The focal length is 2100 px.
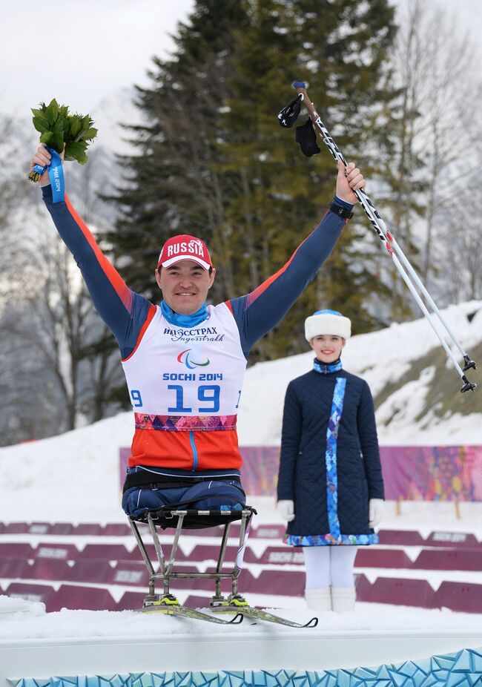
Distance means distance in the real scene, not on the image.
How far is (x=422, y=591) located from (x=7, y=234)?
214 feet

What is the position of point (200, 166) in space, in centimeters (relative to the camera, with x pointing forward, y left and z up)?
(7287, 140, 613)

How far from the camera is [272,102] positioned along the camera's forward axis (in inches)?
2640

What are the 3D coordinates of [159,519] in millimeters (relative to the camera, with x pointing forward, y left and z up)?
(6637, 259, -556)

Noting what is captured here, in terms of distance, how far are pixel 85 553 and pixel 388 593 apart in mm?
7563

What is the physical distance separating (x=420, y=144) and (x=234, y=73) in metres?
9.85

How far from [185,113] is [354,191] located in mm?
64892

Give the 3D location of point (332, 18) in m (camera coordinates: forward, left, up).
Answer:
(66.19, -2.88, 10.24)

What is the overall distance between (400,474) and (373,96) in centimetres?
3827

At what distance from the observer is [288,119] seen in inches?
328

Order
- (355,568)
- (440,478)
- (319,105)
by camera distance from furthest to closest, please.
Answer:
(319,105) → (440,478) → (355,568)

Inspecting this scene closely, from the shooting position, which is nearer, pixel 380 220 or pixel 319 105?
pixel 380 220

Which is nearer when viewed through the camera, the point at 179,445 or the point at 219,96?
the point at 179,445

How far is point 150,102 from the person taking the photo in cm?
7737

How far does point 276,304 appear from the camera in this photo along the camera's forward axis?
726 centimetres

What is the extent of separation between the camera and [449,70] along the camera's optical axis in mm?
60844

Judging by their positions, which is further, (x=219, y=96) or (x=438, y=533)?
(x=219, y=96)

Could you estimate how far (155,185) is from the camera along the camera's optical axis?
72437mm

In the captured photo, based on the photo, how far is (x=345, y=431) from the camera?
12094 millimetres

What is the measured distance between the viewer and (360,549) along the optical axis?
20.2 metres

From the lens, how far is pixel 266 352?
6819cm

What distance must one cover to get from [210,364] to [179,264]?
1.42 feet

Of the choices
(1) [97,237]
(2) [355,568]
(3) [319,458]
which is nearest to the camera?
(3) [319,458]
